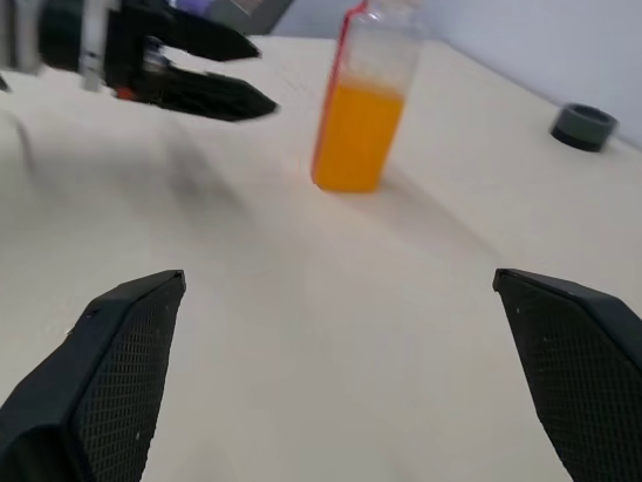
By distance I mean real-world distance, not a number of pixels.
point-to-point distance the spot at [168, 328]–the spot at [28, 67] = 10.4 inches
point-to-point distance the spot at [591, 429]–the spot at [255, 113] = 12.0 inches
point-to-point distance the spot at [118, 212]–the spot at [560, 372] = 11.3 inches
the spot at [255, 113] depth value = 13.3 inches
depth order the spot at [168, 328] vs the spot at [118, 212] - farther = the spot at [118, 212]
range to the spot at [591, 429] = 2.9 inches
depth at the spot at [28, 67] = 10.7 inches
